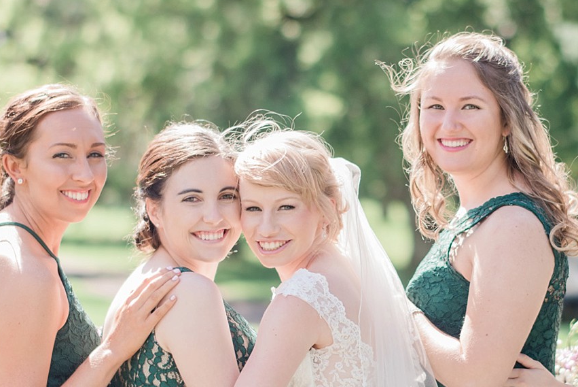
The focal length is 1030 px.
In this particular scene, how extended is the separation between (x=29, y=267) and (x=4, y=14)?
2459 centimetres

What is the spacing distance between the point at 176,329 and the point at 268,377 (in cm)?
36

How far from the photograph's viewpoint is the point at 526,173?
3637mm

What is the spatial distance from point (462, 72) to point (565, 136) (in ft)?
66.0

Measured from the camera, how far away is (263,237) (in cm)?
358

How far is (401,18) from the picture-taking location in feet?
73.8

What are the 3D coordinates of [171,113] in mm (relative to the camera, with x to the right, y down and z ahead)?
(-2629, -1803, 24092)

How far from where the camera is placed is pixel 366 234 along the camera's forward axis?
12.2 ft

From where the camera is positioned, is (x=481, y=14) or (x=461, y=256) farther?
(x=481, y=14)

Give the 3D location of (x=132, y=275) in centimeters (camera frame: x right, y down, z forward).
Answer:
(-54, 29, 374)

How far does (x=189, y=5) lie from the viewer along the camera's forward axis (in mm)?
23910

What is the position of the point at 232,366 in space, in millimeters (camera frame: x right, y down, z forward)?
(-184, 577, 3470)

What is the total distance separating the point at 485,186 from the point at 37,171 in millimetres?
1628

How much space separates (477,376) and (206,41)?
21.3 m

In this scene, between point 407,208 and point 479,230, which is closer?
point 479,230

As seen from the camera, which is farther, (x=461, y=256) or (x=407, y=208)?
(x=407, y=208)

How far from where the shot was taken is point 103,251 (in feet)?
140

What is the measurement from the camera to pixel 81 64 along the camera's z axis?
25889 millimetres

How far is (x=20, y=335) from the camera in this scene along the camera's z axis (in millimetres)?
3560

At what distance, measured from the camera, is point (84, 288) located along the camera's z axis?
96.9 feet

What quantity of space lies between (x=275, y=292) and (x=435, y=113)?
870 millimetres
